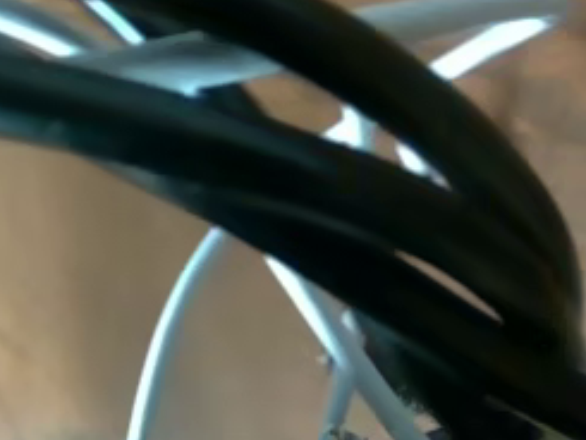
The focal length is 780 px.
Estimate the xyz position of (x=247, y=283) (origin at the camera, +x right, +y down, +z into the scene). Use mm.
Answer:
(-17, 23, 275)

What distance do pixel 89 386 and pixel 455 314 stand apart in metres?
0.349

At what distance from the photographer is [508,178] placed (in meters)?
0.084

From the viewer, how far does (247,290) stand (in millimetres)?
275

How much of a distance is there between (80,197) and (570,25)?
0.943ft

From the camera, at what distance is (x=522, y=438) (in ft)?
0.293

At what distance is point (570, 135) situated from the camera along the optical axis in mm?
173

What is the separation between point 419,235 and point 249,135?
2.0cm

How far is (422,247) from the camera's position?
76 mm

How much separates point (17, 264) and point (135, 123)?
1.504 feet

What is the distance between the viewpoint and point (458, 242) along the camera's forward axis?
77 mm

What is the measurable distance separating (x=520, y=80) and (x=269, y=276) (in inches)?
4.44

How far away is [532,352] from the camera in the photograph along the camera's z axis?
3.30 inches

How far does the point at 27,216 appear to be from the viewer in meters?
0.475

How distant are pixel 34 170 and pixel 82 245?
87mm

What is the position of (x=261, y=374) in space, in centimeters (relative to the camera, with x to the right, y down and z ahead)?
(-1.1, 5.4, 26.9)

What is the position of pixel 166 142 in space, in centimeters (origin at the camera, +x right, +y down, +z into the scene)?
(-1.1, -0.7, 6.6)

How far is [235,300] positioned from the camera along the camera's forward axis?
28.1 cm
